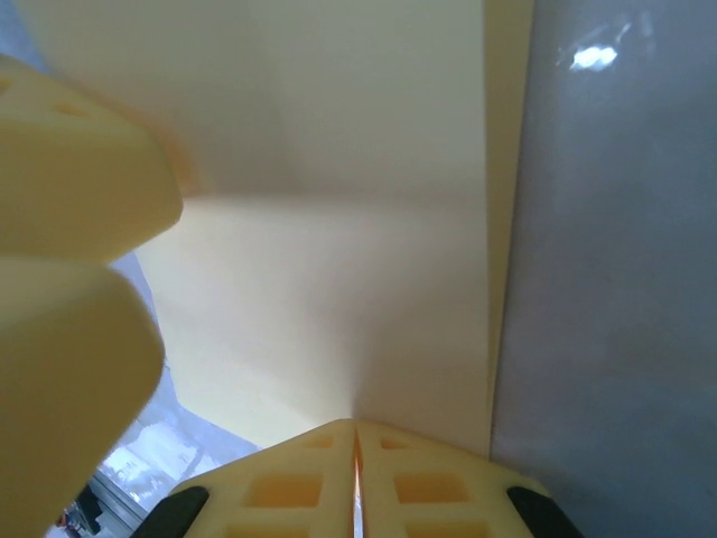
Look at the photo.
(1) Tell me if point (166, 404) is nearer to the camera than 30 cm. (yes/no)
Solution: Yes.
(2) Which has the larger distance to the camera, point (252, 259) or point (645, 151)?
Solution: Point (252, 259).
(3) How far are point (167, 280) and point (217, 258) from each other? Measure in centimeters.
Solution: 2.6 cm.
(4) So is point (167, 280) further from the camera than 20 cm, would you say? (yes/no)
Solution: No.
